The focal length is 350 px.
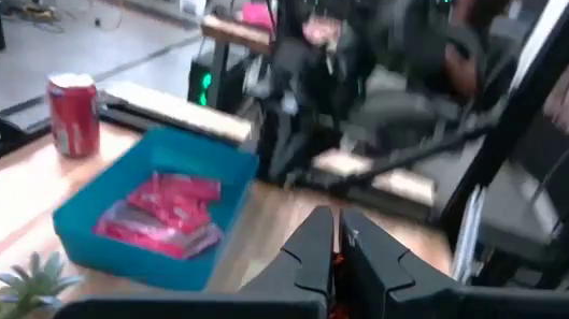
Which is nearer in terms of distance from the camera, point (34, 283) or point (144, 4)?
point (34, 283)

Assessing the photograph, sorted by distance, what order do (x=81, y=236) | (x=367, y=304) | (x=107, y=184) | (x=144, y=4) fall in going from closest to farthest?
(x=367, y=304)
(x=81, y=236)
(x=107, y=184)
(x=144, y=4)

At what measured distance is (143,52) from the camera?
3485mm

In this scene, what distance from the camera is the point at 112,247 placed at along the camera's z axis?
1.272ft

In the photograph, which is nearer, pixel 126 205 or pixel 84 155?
pixel 126 205

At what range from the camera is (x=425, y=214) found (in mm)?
650

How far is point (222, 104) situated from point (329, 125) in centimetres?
173.4

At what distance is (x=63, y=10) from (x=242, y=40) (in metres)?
3.250

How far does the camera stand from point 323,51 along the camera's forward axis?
0.325 metres

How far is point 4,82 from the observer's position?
8.021 ft

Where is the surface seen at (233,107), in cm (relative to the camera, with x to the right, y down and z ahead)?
(-34.1, -35.2, 241.2)

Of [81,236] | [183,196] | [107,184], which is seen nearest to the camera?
[81,236]

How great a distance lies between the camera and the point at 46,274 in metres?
0.308

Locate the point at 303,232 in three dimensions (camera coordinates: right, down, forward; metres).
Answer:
(0.005, 0.018, 0.084)

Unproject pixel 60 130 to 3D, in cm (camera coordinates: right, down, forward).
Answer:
(-34.3, -4.5, 55.3)

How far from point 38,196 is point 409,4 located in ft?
1.729

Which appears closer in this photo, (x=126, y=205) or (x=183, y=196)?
(x=126, y=205)

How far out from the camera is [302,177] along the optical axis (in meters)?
0.652

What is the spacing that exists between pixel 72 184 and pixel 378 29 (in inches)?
18.90

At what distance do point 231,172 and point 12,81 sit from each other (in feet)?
8.650

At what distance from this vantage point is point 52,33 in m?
3.313

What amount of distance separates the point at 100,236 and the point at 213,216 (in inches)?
7.15

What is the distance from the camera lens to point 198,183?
1.931ft
